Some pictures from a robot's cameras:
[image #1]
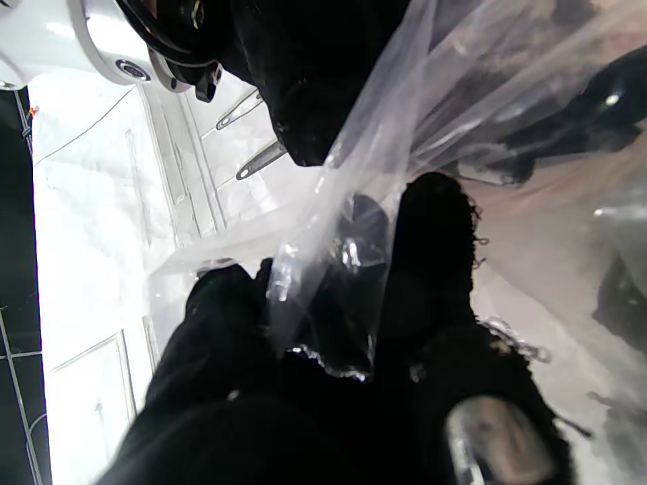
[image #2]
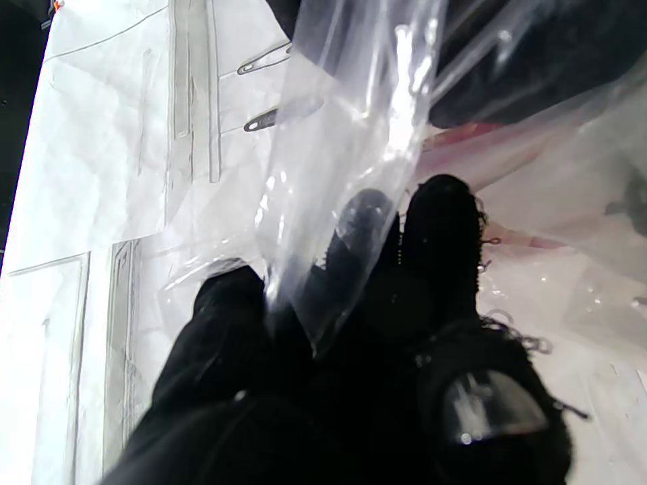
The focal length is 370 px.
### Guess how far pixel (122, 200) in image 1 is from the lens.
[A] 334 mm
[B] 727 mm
B

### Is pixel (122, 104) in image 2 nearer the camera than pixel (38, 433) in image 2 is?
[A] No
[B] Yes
A

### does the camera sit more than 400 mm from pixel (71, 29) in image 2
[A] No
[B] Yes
B

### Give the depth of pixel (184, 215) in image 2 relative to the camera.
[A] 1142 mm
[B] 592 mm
B

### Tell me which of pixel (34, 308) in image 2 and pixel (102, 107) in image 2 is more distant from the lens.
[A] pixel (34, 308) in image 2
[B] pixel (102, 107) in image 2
B

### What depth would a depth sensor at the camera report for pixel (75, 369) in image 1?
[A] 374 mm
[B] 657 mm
B

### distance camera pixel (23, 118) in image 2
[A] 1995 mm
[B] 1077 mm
A

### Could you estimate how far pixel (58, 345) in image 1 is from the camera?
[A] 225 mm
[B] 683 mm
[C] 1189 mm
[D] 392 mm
B

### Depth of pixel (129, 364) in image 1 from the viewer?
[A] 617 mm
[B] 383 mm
A

